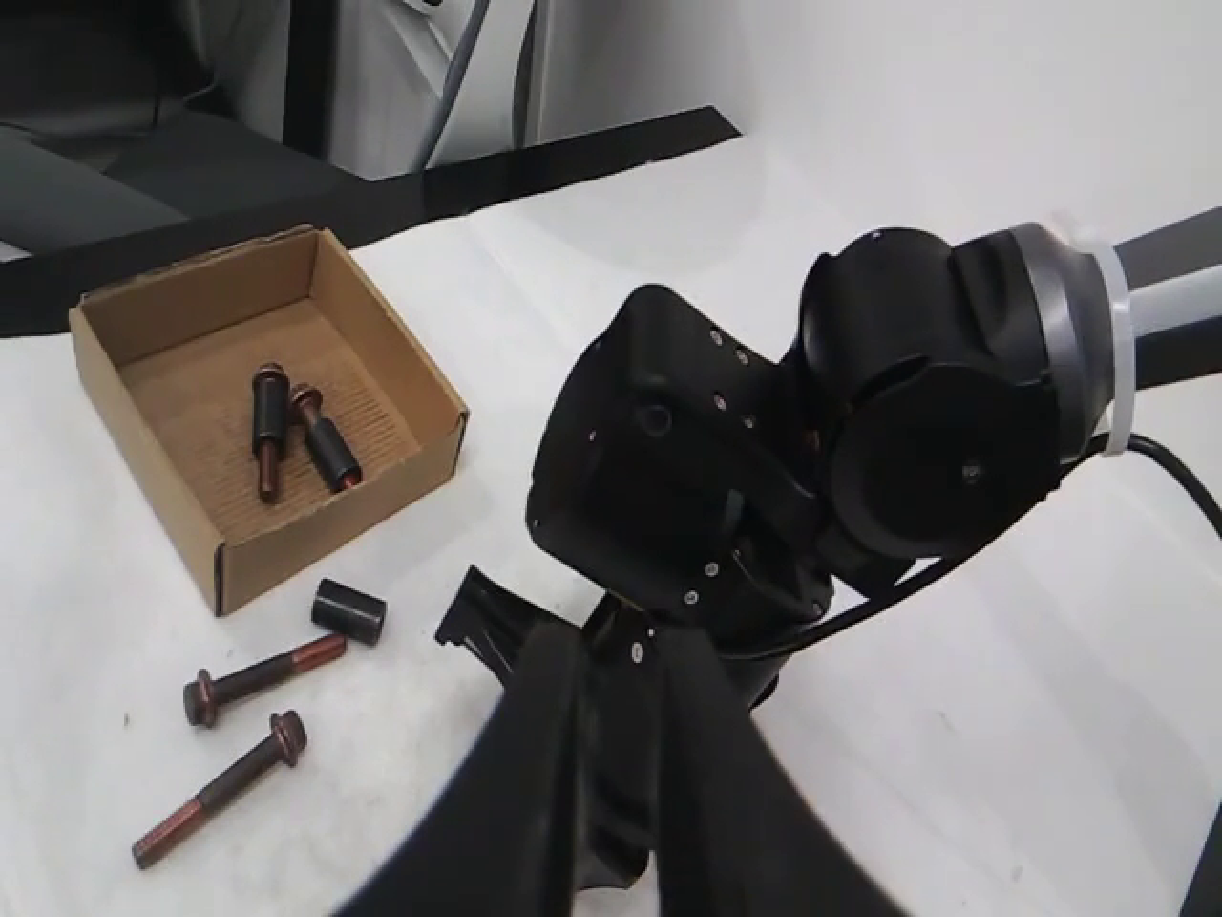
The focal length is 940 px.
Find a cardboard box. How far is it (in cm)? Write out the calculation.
Position in the image: (356, 491)
Opposite edges: (132, 470), (394, 313)
Span in pixels = √((394 - 132)² + (470 - 313)²) = 305 px
Actual span ≈ 14.8 cm
Depth = focal length · actual span / span in pixels = 940 · 14.8 / 305 = 45.6 cm
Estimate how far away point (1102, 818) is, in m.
0.455
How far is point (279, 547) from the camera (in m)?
0.406
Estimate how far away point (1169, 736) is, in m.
0.503
